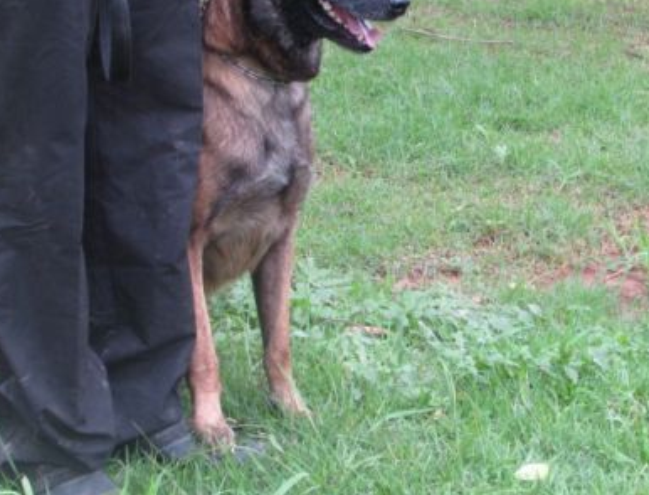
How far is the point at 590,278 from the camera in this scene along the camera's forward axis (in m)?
4.20

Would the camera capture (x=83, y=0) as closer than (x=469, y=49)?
Yes

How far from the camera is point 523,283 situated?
161 inches

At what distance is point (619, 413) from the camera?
323cm

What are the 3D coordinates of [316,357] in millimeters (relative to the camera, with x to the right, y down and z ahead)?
(-19, 274, 3551)

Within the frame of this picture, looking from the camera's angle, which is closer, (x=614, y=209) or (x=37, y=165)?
(x=37, y=165)

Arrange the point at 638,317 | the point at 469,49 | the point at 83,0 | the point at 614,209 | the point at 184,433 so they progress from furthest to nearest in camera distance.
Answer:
1. the point at 469,49
2. the point at 614,209
3. the point at 638,317
4. the point at 184,433
5. the point at 83,0

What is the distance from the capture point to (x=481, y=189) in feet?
15.8

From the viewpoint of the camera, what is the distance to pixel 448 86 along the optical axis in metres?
5.78

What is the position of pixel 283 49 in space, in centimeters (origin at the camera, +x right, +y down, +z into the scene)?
(-9, -45, 320)

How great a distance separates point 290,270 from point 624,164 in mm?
2002

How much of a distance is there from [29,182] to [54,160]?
0.20 ft

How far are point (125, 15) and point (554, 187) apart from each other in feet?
8.23

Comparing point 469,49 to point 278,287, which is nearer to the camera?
point 278,287

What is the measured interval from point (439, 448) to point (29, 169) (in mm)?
1069

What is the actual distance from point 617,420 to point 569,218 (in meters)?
1.46

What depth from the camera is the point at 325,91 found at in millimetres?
5802

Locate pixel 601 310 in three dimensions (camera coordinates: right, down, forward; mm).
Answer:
(758, 171, 3895)

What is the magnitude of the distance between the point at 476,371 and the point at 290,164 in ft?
2.26

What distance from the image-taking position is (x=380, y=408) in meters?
3.24

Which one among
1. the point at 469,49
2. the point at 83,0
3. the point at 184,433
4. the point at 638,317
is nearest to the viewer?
the point at 83,0

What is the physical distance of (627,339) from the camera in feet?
11.8

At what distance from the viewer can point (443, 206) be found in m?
4.64
